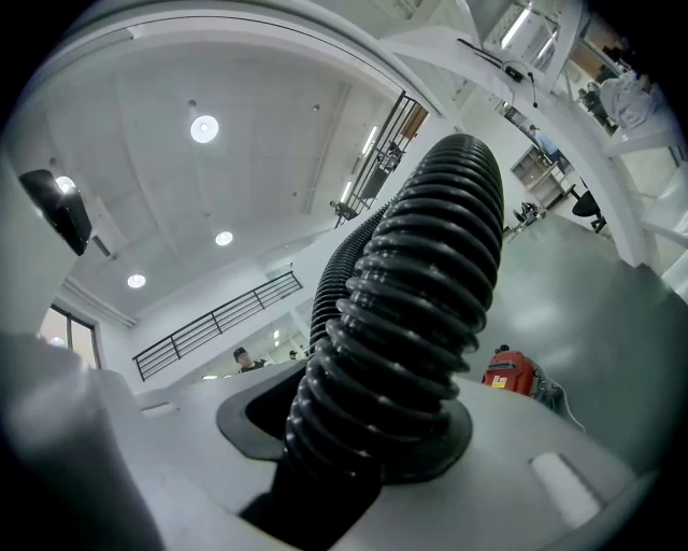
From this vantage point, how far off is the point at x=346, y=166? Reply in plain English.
The camera is 6.52 metres from the point at x=346, y=166.
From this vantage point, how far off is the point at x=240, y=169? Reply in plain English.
The camera is 3.88 metres from the point at x=240, y=169.
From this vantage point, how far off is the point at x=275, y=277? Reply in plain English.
The camera is 6.06 metres from the point at x=275, y=277.
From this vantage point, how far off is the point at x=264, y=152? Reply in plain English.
The camera is 3.97 metres from the point at x=264, y=152.
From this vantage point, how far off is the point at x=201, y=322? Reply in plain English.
The camera is 4.05 metres from the point at x=201, y=322.
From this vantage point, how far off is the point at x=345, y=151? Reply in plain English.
The camera is 5.78 metres from the point at x=345, y=151.
